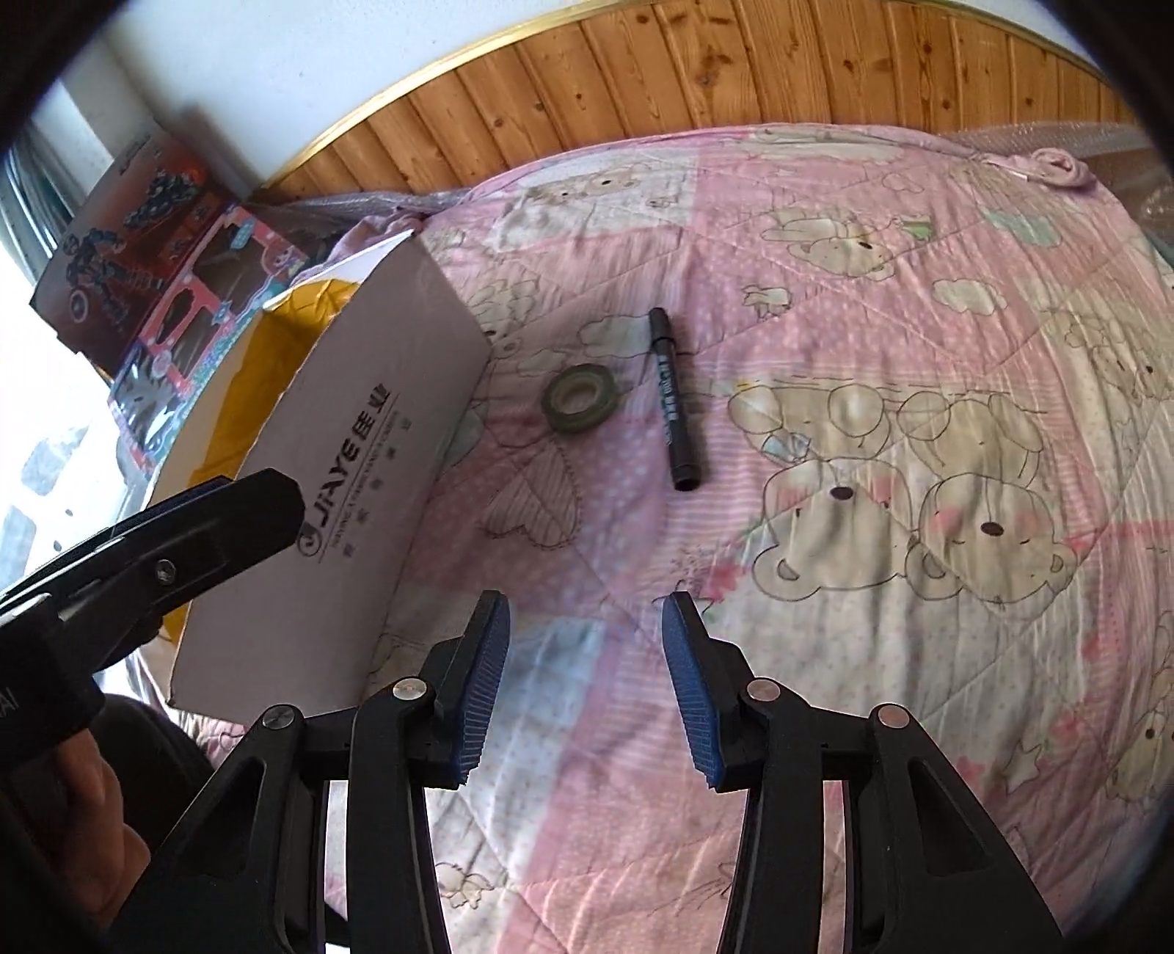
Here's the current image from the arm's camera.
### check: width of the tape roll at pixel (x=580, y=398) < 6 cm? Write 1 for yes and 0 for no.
1

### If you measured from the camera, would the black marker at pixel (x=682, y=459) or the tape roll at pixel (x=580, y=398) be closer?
The black marker, by the look of it.

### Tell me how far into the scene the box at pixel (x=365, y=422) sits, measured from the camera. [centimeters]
23 cm from the camera.

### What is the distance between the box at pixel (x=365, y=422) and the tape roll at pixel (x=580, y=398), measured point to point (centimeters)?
Somewhere around 13 cm.

